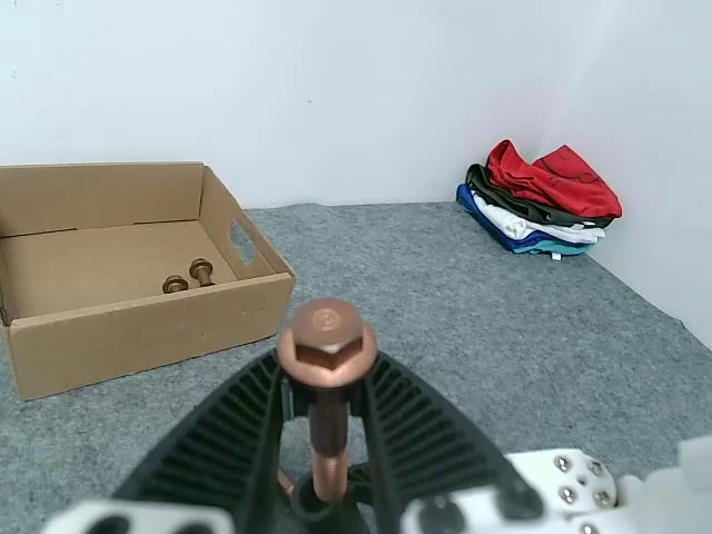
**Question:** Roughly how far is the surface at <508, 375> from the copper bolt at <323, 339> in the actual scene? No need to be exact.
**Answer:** 0.41 m.

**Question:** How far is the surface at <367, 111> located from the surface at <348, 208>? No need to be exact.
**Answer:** 0.12 m.

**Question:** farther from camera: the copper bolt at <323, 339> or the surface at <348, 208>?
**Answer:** The surface at <348, 208>.

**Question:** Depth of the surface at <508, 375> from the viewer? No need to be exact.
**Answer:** 0.47 m.

